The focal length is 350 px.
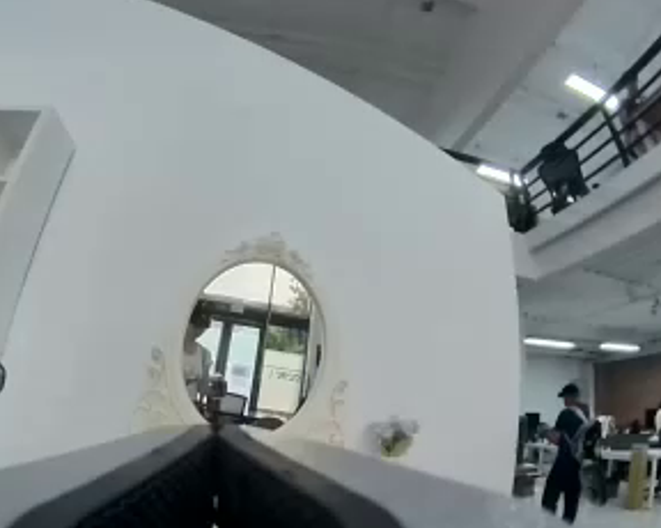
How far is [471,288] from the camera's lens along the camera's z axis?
142.1 cm

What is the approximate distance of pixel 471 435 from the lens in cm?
121.8

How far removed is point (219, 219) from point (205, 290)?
10.49 inches

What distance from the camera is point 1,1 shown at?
1.268m

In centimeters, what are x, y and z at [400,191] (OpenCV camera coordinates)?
(29.5, -29.4, 146.6)

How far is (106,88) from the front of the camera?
1249 millimetres

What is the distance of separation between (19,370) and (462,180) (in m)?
1.949

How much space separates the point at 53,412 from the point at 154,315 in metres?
0.471

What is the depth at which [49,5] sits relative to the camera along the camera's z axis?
1.348m

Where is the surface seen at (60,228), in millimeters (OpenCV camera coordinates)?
(-970, -127, 1004)

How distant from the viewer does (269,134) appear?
137.8 centimetres

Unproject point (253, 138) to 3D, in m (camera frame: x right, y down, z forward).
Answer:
(-0.297, -0.515, 1.347)

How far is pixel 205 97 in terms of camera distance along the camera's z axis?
4.466 ft

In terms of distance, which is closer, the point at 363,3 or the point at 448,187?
the point at 448,187

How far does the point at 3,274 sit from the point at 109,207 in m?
0.452

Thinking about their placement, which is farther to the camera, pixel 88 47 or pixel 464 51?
pixel 464 51

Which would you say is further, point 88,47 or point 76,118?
point 88,47

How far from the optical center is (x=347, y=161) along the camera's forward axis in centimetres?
143.7

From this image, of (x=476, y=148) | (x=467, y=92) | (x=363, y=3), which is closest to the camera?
(x=363, y=3)

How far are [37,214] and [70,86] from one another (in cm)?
75.0

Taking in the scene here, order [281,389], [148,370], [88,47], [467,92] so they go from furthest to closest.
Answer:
[467,92]
[88,47]
[281,389]
[148,370]

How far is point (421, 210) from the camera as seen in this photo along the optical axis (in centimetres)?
146.7

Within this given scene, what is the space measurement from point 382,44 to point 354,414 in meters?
5.013
